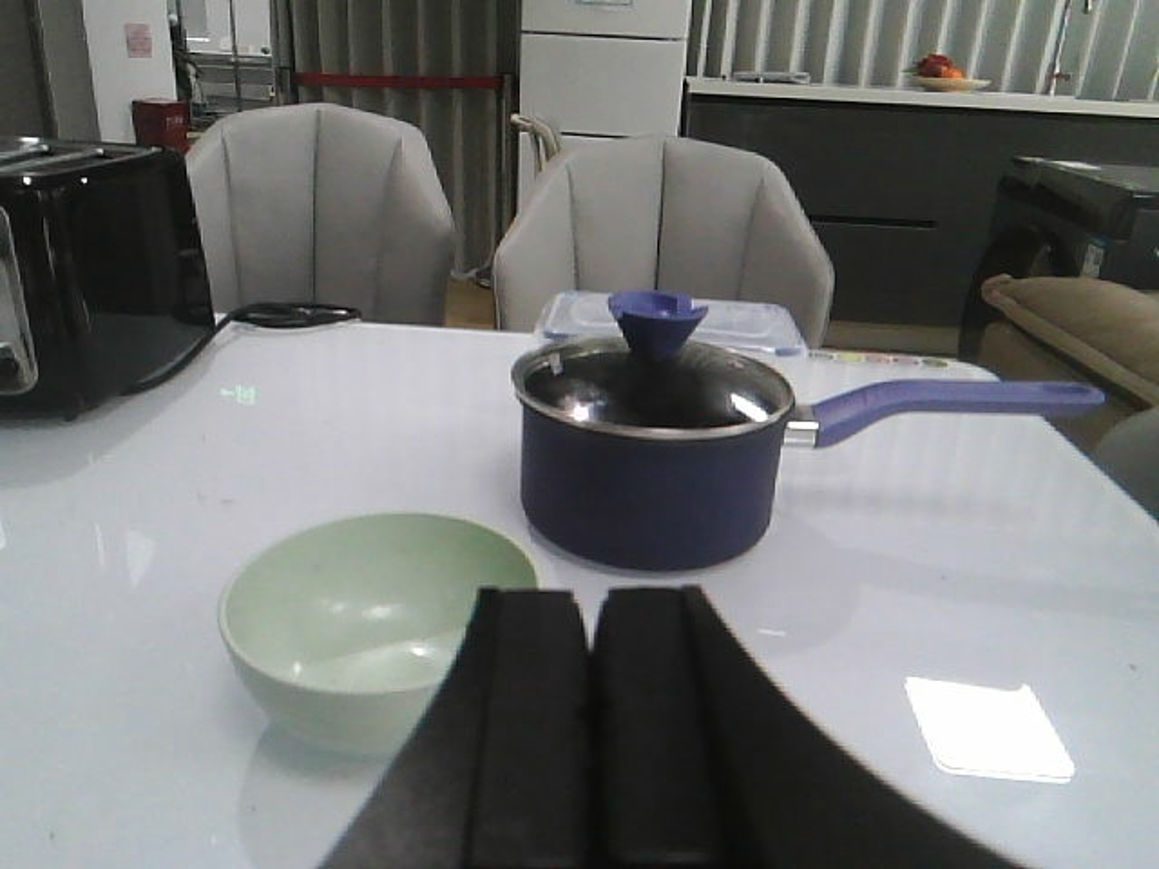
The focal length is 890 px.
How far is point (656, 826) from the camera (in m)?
0.08
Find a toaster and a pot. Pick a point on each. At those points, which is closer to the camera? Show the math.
Toaster: at (105, 306), depth ≈ 67.6 cm
Pot: at (654, 444), depth ≈ 46.9 cm
Comparison: 46.9 < 67.6
Answer: pot
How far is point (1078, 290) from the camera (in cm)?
147.9
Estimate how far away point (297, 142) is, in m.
1.52
